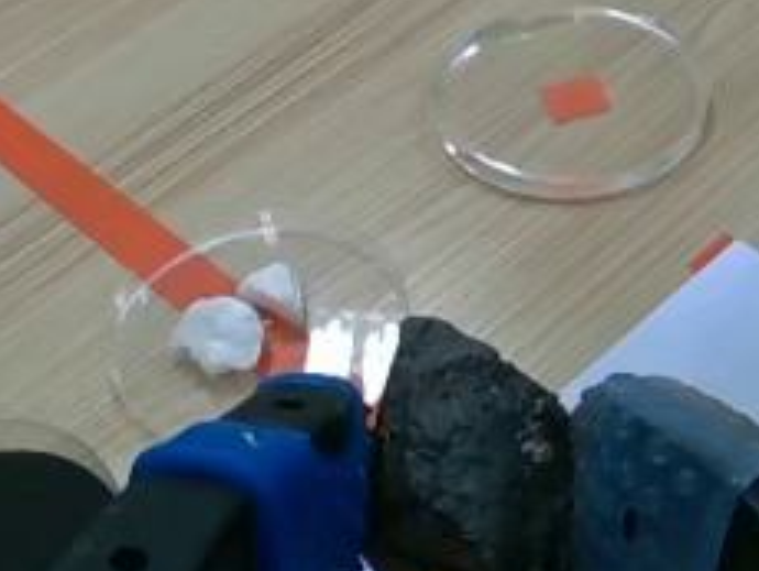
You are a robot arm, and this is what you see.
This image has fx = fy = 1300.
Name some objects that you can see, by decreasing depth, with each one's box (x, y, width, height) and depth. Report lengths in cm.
1. orange tape strip: [541, 76, 73, 49], 43.9 cm
2. clear petri dish: [432, 7, 281, 194], 43.8 cm
3. clear petri dish: [112, 215, 297, 224], 39.6 cm
4. white cotton ball: [241, 264, 66, 63], 39.0 cm
5. white cotton ball: [172, 297, 92, 79], 37.9 cm

